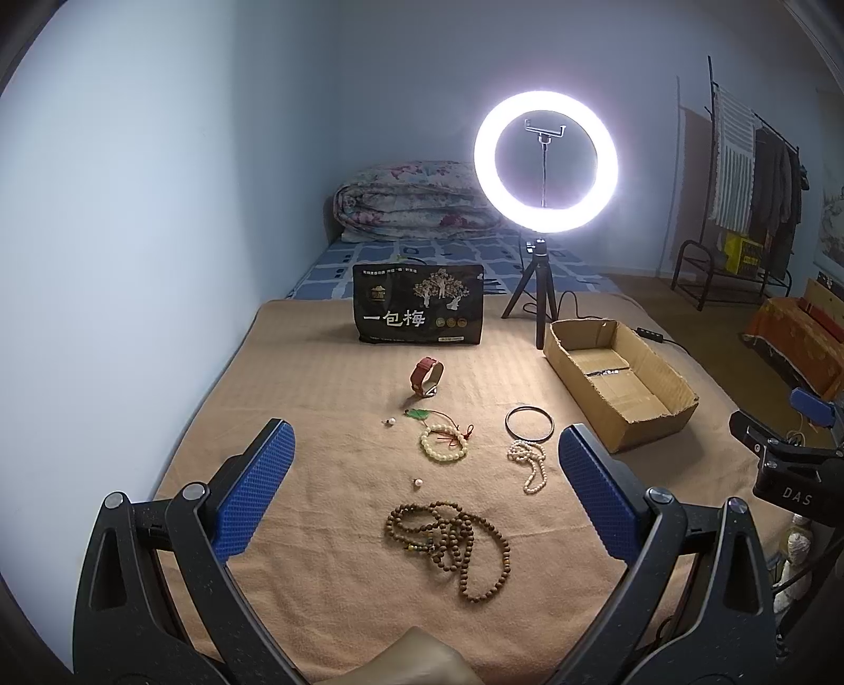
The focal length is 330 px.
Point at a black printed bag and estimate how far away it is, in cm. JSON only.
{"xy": [418, 312], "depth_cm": 59.1}
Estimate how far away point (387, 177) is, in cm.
117.8
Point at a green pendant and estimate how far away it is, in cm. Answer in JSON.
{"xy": [420, 415], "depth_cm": 44.8}
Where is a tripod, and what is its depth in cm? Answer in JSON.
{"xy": [545, 164], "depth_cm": 48.8}
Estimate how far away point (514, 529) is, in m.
0.29
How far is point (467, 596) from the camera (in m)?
0.23
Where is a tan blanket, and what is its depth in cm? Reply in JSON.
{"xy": [327, 401], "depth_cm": 46.8}
